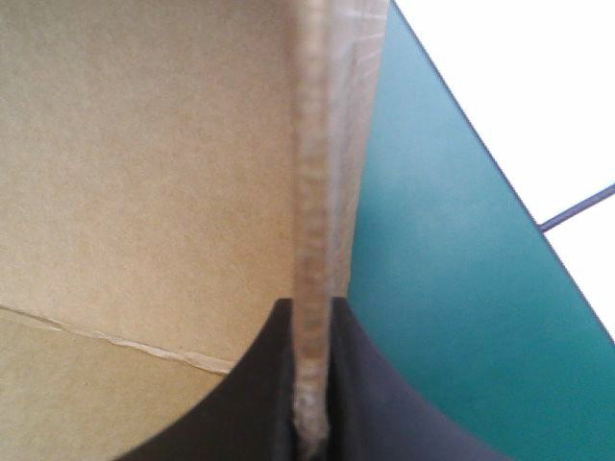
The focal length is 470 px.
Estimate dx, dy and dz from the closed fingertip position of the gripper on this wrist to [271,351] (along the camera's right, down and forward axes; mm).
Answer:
(-8, -5, -31)

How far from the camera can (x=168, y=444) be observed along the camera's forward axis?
62mm

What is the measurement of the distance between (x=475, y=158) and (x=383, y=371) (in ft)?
0.628

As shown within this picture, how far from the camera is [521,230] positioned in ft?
0.835

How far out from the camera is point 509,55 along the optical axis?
0.249 meters

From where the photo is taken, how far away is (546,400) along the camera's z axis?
0.264 m

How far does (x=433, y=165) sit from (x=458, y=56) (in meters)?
0.058

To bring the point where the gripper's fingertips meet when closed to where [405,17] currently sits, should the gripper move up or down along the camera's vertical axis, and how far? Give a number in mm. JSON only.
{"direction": "up", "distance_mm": 131}

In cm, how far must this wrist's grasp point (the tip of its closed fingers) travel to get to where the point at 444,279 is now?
15.6

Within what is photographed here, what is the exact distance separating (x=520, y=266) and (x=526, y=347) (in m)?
0.045

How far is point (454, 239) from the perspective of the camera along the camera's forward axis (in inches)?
10.12

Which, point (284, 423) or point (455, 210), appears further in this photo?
point (455, 210)

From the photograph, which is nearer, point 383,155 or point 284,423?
point 284,423

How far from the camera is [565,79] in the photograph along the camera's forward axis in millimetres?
249

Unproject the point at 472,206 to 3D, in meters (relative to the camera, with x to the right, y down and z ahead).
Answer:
(0.089, -0.001, 0.255)

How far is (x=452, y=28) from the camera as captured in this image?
24.9 cm

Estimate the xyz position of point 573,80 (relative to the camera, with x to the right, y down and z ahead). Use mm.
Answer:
(138, -67, 249)

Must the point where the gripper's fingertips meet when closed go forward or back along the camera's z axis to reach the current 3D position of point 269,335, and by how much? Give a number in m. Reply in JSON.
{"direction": "back", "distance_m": 0.026}

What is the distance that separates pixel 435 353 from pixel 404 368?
0.019 metres

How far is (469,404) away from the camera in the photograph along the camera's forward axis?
0.267 metres

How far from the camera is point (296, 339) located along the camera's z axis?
0.096 m

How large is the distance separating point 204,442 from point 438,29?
0.239 m

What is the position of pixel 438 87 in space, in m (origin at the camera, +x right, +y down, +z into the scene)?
(0.069, -0.063, 0.249)

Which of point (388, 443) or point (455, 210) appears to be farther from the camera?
point (455, 210)
